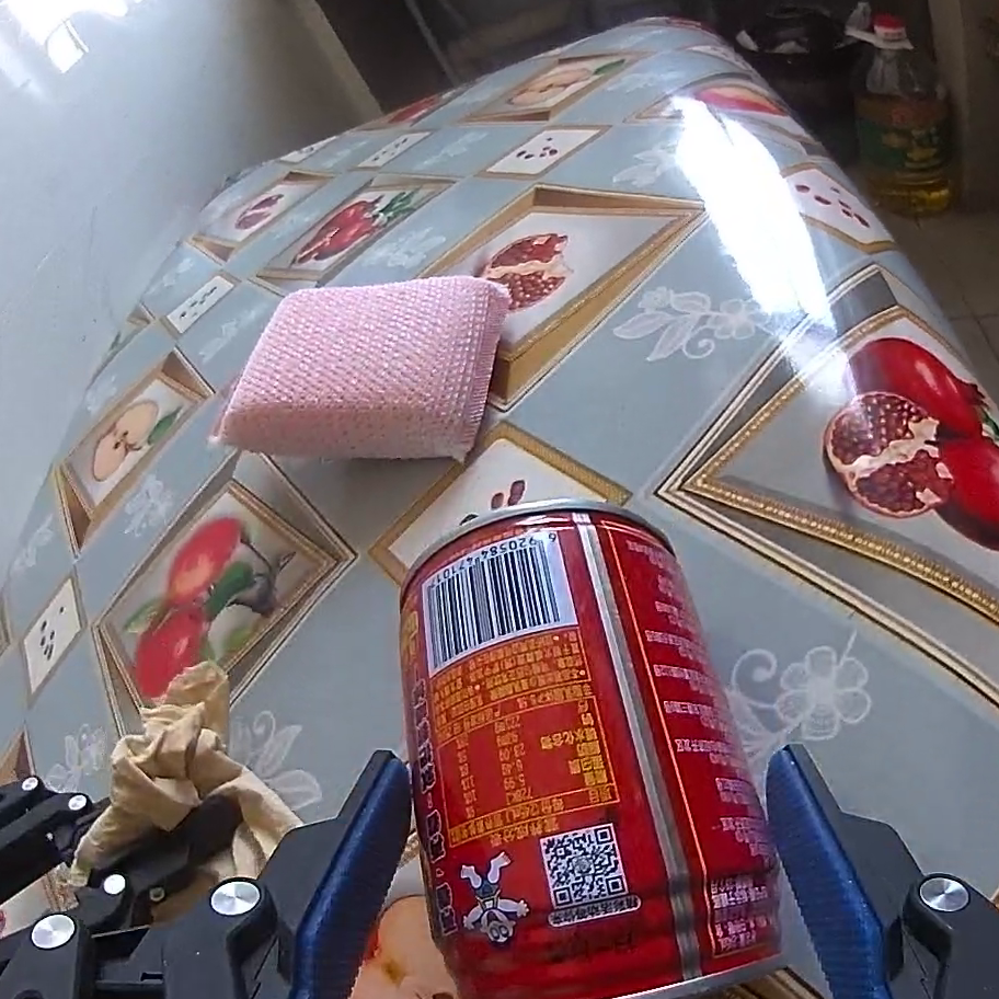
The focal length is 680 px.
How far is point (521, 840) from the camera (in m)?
0.087
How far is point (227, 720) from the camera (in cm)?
19.8
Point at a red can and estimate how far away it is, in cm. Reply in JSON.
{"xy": [597, 859], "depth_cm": 8.4}
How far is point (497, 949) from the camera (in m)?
0.083
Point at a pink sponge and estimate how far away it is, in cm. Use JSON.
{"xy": [385, 369], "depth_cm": 21.9}
